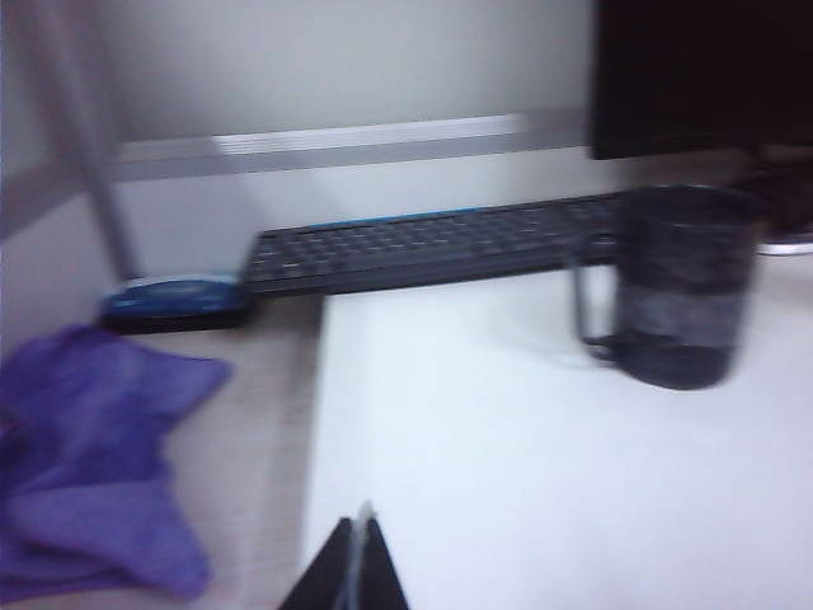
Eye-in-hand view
Prompt: How far forward along the approach axis does the cup @ (678, 286) sit relative to the gripper's fingertips (centimetres)?
Response: 20.9 centimetres

Prompt: How far do I shift left or right to line up with the cup @ (678, 286) (centimetres)?
Response: Right: 14.5 centimetres

Prompt: Sideways, where's the keyboard @ (432, 243) compared to the fingertips (centimetres)?
Response: Right: 1.8 centimetres

Prompt: Work out how far left or right the purple cloth @ (97, 444) is from the claw. Give it in centimetres.
Response: Left: 18.3 centimetres

Prompt: How far does the TCP still need to travel forward to reach the level of the purple cloth @ (97, 444) (centimetres)?
Response: 19.5 centimetres

Prompt: Please tell me the depth of the keyboard @ (432, 243) as seen from the camera. Give it in centimetres.
Response: 50.0 centimetres

